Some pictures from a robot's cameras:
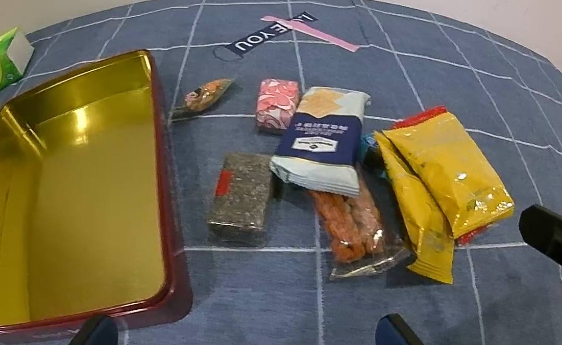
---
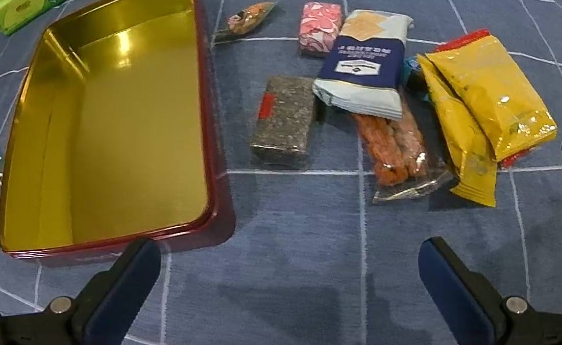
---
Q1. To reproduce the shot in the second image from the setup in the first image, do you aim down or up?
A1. down

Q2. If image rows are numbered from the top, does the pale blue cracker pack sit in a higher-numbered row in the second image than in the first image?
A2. no

